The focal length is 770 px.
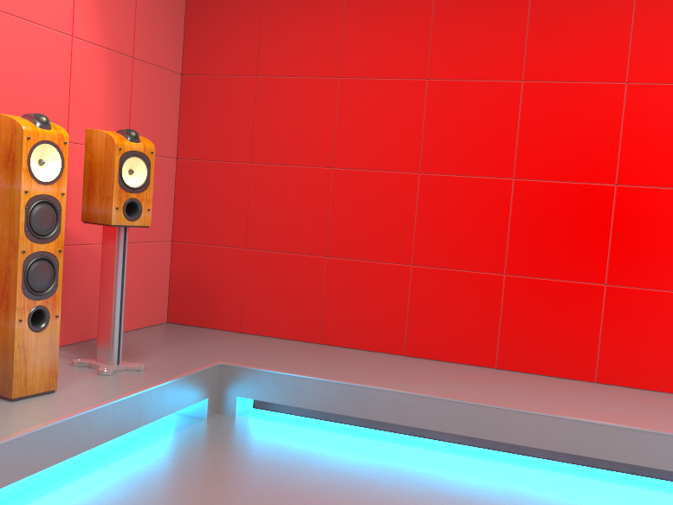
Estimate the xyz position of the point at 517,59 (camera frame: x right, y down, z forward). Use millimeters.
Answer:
(928, -990, 3958)

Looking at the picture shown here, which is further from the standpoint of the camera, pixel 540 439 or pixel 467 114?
pixel 467 114

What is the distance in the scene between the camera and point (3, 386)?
2795 mm

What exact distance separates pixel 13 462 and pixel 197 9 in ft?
9.87

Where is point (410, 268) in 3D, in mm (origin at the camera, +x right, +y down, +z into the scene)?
(401, 85, 4183)

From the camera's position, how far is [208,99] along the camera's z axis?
455 centimetres

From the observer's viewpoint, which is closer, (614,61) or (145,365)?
(145,365)

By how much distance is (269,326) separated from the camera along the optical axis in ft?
14.7

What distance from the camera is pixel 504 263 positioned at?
13.2 ft

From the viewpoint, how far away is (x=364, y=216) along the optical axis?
426cm

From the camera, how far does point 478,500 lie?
284cm

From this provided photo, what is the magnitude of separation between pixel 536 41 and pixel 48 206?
8.25 feet

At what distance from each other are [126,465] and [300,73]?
2399mm

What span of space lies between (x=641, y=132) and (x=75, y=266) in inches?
113

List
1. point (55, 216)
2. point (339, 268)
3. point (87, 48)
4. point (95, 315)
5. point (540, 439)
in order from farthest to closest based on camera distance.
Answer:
point (339, 268) → point (95, 315) → point (87, 48) → point (540, 439) → point (55, 216)

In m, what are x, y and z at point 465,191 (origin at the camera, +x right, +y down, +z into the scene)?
(0.68, -0.32, 4.07)

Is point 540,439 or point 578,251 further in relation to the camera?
point 578,251

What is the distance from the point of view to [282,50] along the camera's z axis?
438 centimetres

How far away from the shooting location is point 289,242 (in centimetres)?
441

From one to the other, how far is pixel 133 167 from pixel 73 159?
0.60 metres

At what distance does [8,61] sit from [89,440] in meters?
1.67

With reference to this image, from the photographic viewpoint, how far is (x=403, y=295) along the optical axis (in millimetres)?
4201

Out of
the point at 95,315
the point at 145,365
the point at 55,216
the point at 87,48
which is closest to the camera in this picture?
the point at 55,216
